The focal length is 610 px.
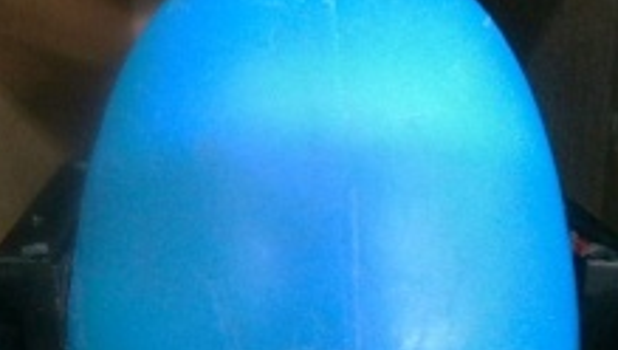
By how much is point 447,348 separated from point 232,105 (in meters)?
0.04

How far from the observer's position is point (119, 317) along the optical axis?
0.226 ft

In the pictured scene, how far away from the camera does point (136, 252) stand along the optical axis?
0.07 metres

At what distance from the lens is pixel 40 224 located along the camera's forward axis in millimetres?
81

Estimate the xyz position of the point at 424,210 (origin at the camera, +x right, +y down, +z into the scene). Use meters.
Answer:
(0.013, 0.004, 0.071)

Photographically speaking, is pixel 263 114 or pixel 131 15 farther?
pixel 131 15

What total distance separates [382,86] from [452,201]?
0.02 m

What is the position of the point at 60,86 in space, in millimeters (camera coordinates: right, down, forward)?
(-56, -20, 132)

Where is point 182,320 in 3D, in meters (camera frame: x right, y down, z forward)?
(-0.014, 0.016, 0.067)

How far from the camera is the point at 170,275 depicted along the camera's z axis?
6.8cm

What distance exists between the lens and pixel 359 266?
0.222 ft

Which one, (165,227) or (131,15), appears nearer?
(165,227)

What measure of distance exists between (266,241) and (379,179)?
0.57 inches

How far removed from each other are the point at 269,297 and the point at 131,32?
0.16 m

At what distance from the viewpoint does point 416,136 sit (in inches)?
2.86

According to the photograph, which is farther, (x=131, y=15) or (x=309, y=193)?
(x=131, y=15)

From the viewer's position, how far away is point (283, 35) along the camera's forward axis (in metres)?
0.07

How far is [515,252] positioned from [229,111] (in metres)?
0.04

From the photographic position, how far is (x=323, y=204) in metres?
0.07

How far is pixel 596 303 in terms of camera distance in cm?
8.5
